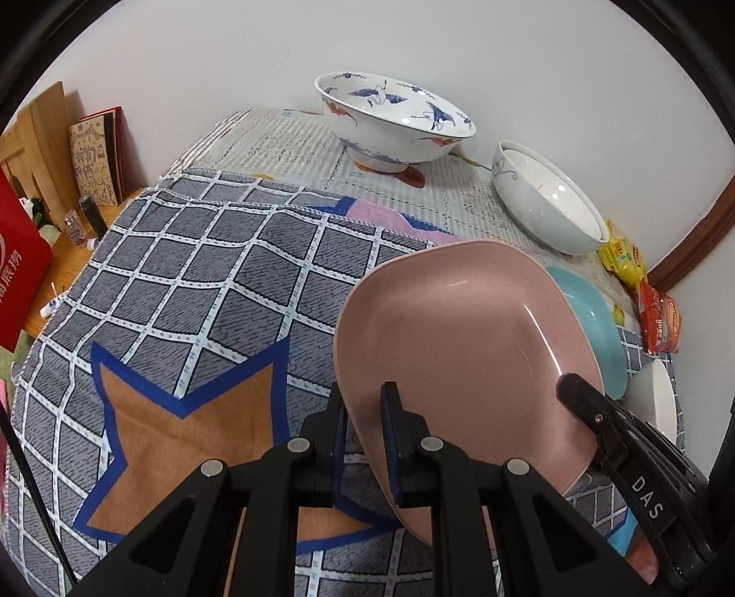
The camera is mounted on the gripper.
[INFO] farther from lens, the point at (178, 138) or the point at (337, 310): point at (178, 138)
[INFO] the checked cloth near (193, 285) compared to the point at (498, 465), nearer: point at (498, 465)
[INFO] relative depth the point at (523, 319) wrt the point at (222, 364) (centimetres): 2.4
